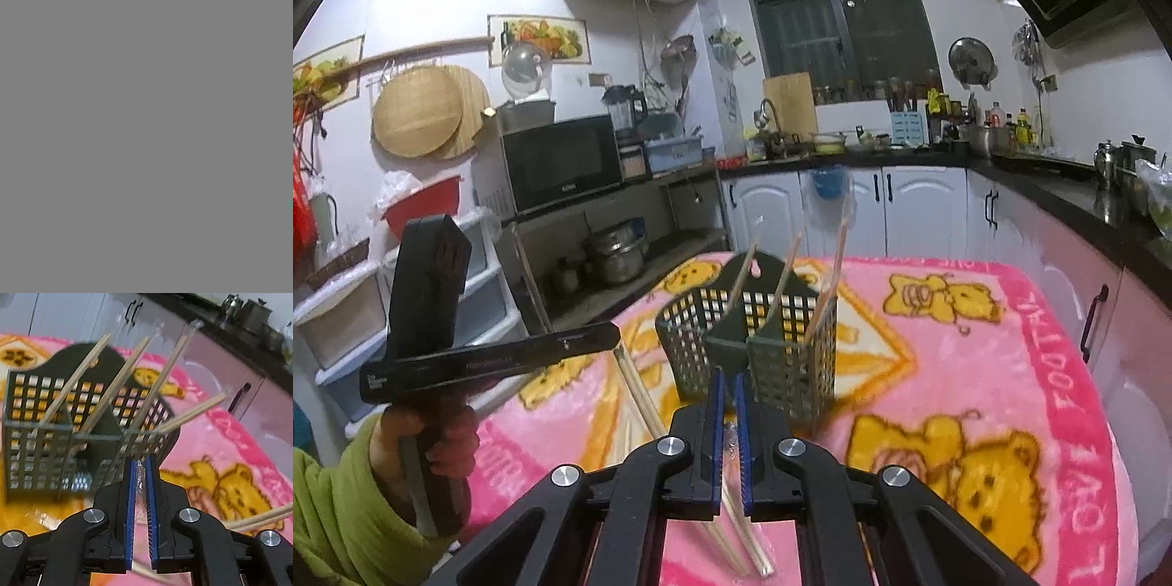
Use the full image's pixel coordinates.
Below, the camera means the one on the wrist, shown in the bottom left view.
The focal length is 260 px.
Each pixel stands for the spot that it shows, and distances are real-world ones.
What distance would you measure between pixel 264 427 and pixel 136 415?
1.421ft

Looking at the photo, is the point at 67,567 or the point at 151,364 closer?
the point at 67,567

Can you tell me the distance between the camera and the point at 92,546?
72 millimetres

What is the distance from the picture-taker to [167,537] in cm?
7.5

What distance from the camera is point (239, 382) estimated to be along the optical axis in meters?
0.675

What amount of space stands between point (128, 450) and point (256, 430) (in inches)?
18.99

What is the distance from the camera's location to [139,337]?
1.113 meters

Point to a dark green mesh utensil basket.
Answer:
(53,448)

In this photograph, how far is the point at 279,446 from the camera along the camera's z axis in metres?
0.579

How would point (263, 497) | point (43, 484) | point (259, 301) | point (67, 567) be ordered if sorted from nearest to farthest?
point (67, 567)
point (43, 484)
point (263, 497)
point (259, 301)

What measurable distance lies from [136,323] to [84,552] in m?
1.203

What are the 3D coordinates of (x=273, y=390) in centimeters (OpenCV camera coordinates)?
(32.1, -11.5, 58.6)

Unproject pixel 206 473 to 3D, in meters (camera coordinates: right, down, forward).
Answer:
(0.098, 0.056, 0.411)

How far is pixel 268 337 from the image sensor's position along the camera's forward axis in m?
0.694

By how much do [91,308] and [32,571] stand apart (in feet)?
5.317

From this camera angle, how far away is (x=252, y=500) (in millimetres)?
409

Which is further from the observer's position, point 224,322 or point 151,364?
point 224,322

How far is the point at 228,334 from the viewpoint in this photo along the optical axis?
66.7 centimetres
